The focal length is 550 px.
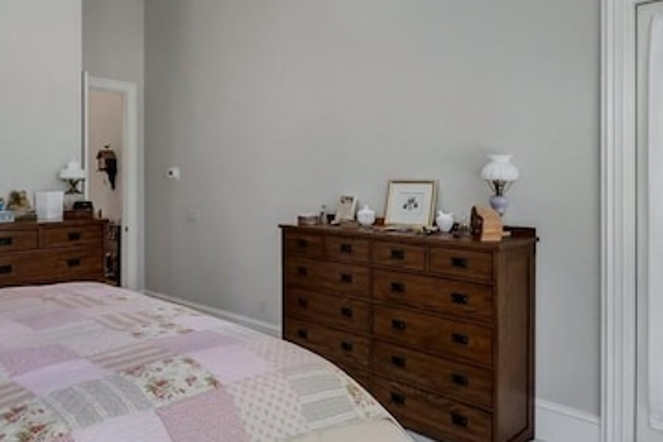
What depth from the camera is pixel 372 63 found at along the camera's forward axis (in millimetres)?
3633

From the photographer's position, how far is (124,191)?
553cm

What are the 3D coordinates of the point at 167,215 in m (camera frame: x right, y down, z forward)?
(-1.64, -0.06, 5.32)

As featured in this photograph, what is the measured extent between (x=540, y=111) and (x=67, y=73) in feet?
11.1

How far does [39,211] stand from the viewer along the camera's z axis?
380 cm

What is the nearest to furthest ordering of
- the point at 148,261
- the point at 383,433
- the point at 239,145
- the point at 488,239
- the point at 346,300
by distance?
the point at 383,433 < the point at 488,239 < the point at 346,300 < the point at 239,145 < the point at 148,261

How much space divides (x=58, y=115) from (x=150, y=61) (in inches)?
62.3

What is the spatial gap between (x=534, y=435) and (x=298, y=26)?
121 inches

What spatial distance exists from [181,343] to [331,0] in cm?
297

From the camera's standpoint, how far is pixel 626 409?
2791 millimetres

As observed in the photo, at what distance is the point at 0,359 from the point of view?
1431mm

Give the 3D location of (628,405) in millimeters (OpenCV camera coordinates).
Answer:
(1396, 866, 2791)

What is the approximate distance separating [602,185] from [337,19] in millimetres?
2067

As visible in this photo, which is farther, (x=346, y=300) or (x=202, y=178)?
(x=202, y=178)

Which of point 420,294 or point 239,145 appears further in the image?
point 239,145

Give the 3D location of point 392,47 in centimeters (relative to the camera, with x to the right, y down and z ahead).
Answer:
(38, -112, 352)

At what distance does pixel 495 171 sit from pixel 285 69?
6.52 ft

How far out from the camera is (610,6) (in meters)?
2.67

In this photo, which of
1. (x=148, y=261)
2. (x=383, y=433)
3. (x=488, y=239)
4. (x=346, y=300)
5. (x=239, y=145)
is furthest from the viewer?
(x=148, y=261)

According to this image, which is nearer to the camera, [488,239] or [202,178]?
[488,239]

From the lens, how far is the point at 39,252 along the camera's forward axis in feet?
11.8

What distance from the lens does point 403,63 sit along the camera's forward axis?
11.4 ft

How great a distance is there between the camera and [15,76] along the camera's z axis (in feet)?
12.4
